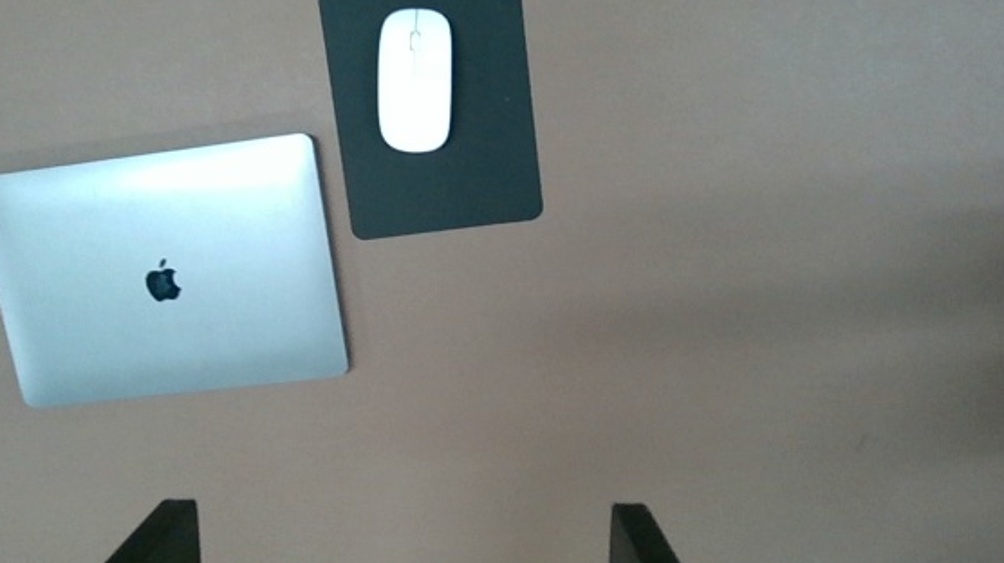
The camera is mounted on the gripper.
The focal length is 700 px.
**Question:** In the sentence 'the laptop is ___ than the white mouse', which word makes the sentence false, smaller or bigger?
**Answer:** smaller

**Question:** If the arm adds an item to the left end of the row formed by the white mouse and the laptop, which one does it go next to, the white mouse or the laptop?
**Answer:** the laptop

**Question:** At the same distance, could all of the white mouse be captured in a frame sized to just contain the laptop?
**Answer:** yes

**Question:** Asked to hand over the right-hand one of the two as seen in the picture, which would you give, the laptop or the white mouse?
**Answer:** the white mouse

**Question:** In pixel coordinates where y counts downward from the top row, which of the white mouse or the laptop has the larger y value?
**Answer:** the laptop

